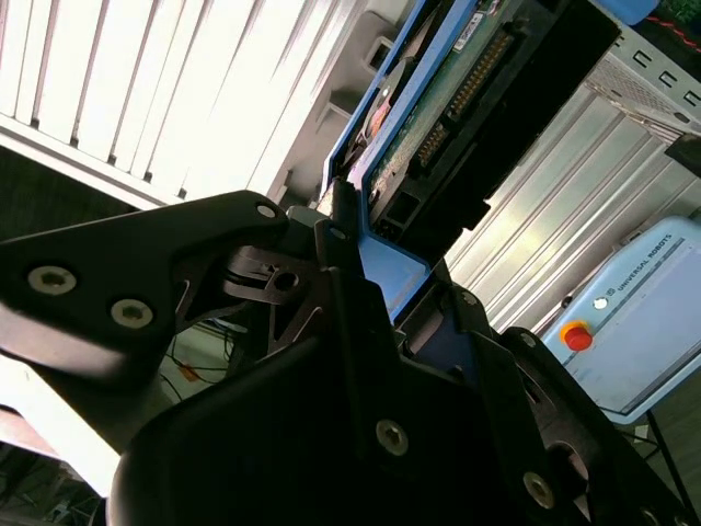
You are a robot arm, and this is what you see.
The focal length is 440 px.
**Question:** depth of the spot at [589, 151]
Give it in mm. Roughly is fine.
**Answer:** 450

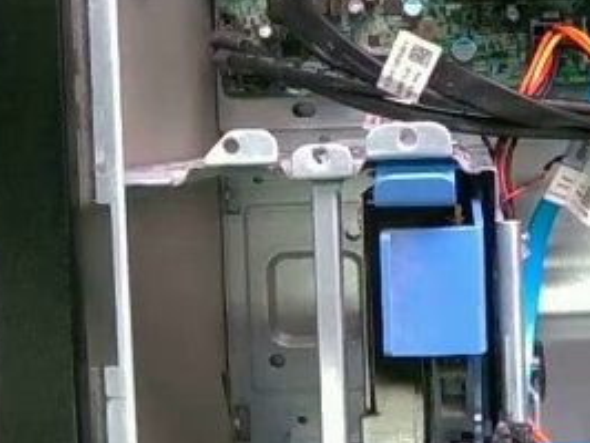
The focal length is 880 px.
**Question:** depth of the disk located at [429, 275]
Give it in mm. Roughly is fine.
**Answer:** 177

